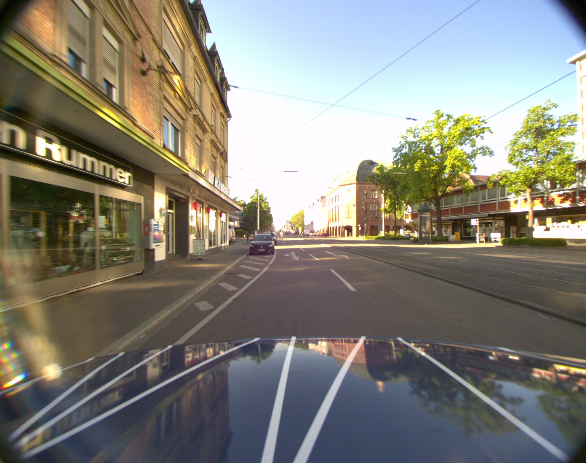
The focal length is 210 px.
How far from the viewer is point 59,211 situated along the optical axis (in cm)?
635

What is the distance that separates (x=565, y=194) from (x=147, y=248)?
34776mm

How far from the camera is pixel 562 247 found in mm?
17705

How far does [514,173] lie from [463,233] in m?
14.8

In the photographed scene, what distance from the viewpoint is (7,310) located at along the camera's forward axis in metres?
3.45

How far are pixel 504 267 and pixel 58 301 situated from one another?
14101 millimetres

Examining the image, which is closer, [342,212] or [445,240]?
[445,240]

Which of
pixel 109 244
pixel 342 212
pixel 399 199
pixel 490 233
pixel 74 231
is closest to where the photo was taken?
pixel 74 231

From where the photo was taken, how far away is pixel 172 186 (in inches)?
357

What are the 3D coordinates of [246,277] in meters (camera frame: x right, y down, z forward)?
(-1.78, 1.64, 7.66)

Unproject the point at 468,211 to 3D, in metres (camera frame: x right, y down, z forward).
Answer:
(25.65, -3.37, 30.36)

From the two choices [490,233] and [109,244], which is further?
[490,233]

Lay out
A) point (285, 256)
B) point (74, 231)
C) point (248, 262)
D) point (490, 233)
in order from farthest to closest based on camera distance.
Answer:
1. point (490, 233)
2. point (285, 256)
3. point (248, 262)
4. point (74, 231)

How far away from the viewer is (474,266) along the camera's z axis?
869cm

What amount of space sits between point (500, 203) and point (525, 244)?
9.92 metres

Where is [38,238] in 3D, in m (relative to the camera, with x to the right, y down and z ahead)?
(-5.86, 0.11, 4.73)

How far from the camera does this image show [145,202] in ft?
23.4

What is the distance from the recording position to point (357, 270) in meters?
8.54

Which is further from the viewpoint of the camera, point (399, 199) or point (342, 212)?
point (342, 212)

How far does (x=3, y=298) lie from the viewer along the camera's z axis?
3459mm

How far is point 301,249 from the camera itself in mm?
18304

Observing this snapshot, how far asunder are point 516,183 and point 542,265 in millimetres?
18537

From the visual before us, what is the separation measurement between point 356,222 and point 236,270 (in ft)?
184
